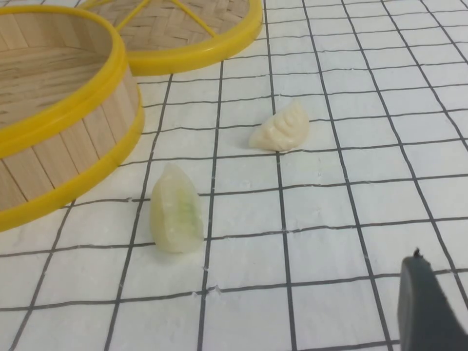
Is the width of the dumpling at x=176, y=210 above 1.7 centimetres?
yes
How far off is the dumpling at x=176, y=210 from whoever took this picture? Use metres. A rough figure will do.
0.28 metres
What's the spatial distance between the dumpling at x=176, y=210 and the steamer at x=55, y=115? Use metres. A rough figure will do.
0.10 metres
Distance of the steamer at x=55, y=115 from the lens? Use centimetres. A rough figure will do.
28 centimetres
